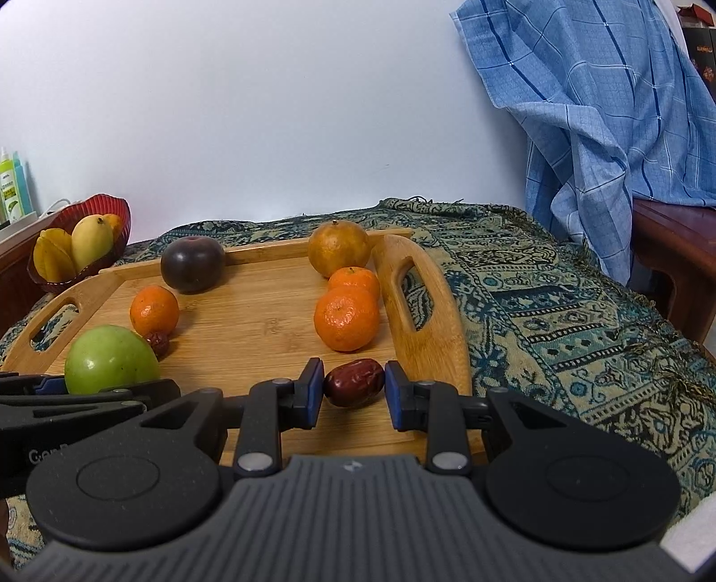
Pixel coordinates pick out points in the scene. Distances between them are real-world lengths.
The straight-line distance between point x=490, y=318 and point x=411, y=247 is 8.3 cm.
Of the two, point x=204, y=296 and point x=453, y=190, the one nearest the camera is point x=204, y=296.
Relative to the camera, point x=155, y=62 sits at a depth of 46.4 cm.
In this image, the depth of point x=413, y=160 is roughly 60.3 cm.
